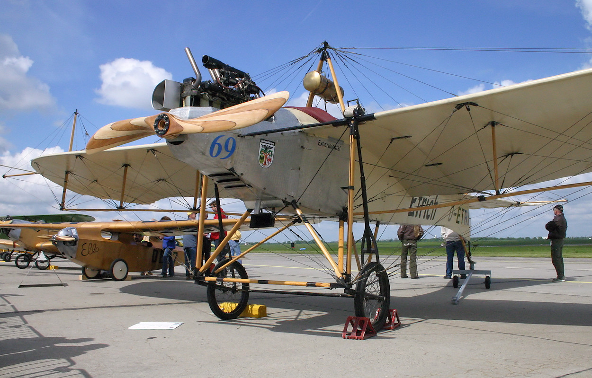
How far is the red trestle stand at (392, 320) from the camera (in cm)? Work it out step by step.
Edges: (391, 309), (391, 329)
Actual size ≈ 31.0 cm
Size in the image = 329 - 309 = 20 px
Focal length ≈ 410 px
Depth = focal length × actual size / size in the image = 410 × 31.0 / 20 = 635.5 cm
